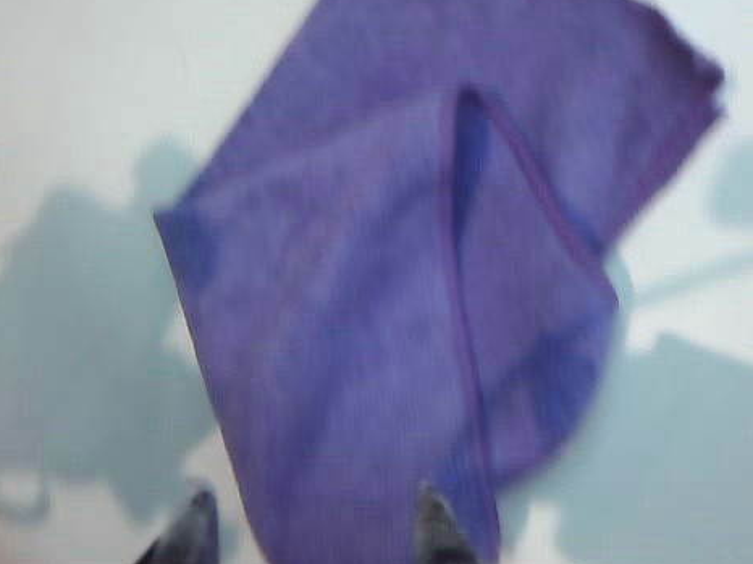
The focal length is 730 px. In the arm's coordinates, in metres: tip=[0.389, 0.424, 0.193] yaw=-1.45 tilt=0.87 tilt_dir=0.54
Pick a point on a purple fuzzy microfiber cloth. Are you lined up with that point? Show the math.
Purple fuzzy microfiber cloth: at (388, 243)
Going straight down, the gripper lands at: (570, 431)
Offset right in the picture ≈ -0.052 m
Offset up in the picture ≈ 0.057 m
Picture right, in the arm's axes = (cos(yaw), sin(yaw)) = (cos(-1.45), sin(-1.45)) = (0.121, -0.993)
Picture up, in the arm's axes = (-sin(yaw), cos(yaw)) = (0.993, 0.121)
Move = offset right × picture right + offset up × picture up = -0.052 × (0.121, -0.993) + 0.057 × (0.993, 0.121) = (0.050, 0.059) m
Goal = tip + move = (0.389, 0.424) + (0.050, 0.059) = (0.439, 0.483) m
Distance to move = √(0.050² + 0.059²) = 0.077 m
Lined up (within 0.02 m)? 0.077 ≥ 0.02, so no
